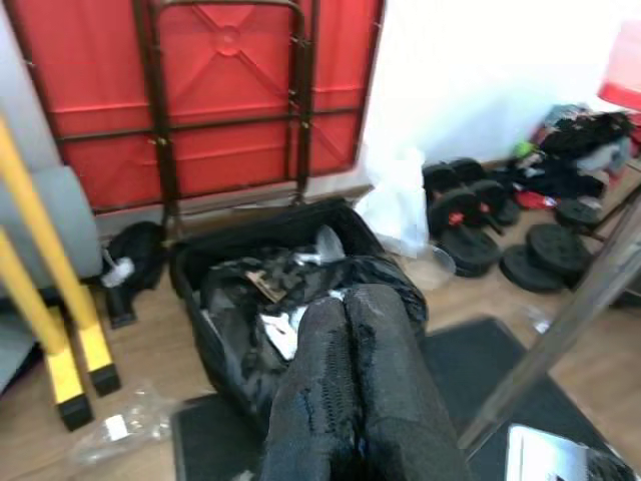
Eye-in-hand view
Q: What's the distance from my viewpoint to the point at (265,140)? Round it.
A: 112 centimeters from the camera.
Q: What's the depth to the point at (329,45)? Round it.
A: Looks like 104 centimeters.
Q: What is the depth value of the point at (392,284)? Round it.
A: I'd estimate 92 centimeters.
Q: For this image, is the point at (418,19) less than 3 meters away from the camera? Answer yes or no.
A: yes
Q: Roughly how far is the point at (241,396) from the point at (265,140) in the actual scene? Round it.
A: About 69 centimeters apart.
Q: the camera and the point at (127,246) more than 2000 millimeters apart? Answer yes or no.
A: no
